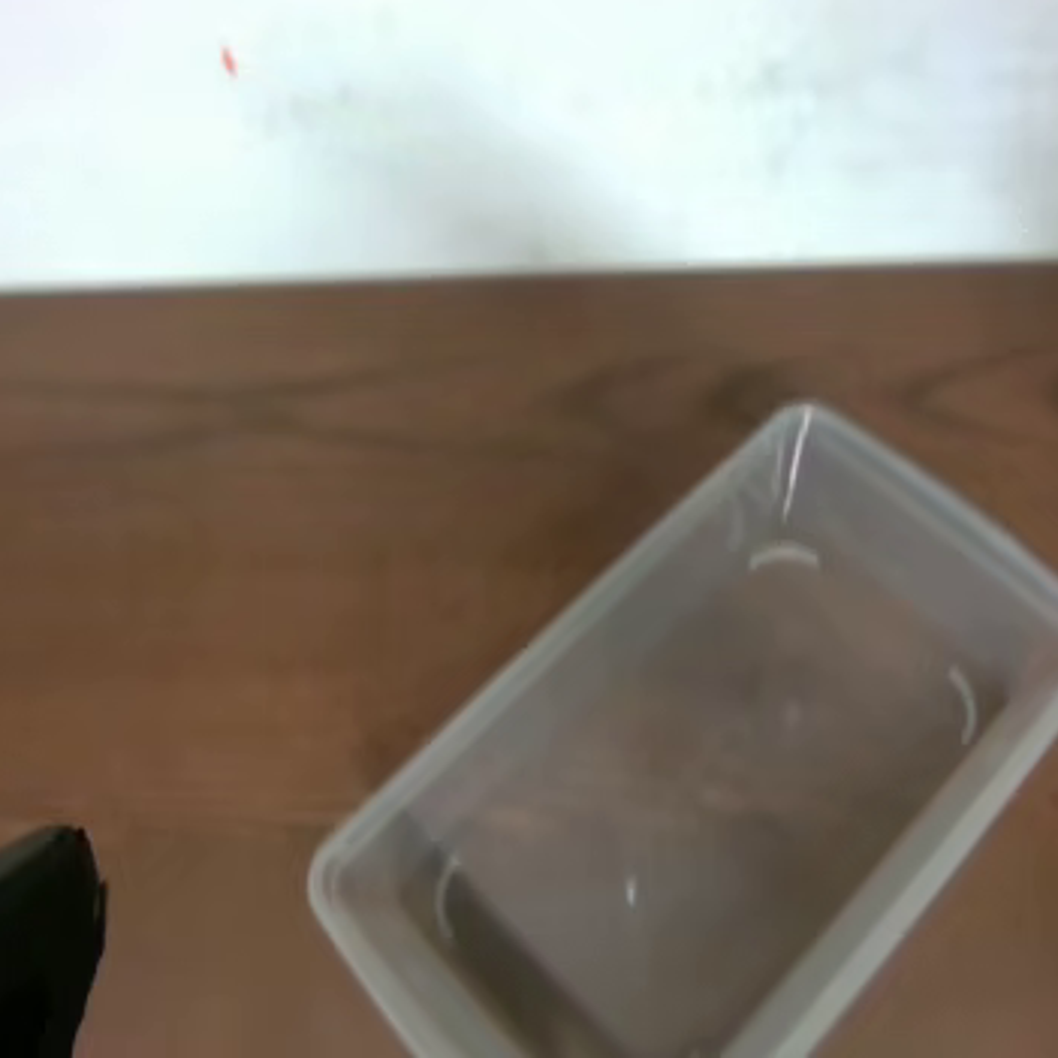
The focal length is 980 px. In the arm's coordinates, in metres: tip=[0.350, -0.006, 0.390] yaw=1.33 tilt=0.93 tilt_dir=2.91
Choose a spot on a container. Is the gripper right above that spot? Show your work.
Container: pixel (646, 863)
Where the gripper would land: (635, 984)
Gap right in the image ≈ 0.004 m
Gap up in the image ≈ 0.054 m
Image right, in the arm's axes = (cos(yaw), sin(yaw)) = (cos(1.33), sin(1.33)) = (0.238, 0.971)
Image up, in the arm's axes = (-sin(yaw), cos(yaw)) = (-0.971, 0.238)
Move = gap right × image right + gap up × image up = 0.004 × (0.238, 0.971) + 0.054 × (-0.971, 0.238) = (-0.051, 0.017) m
Target = tip + move = (0.350, -0.006) + (-0.051, 0.017) = (0.299, 0.011) m
Length of the move = √((-0.051)² + 0.017²) = 0.054 m
Lined up (within 0.02 m)? 0.054 ≥ 0.02, so no
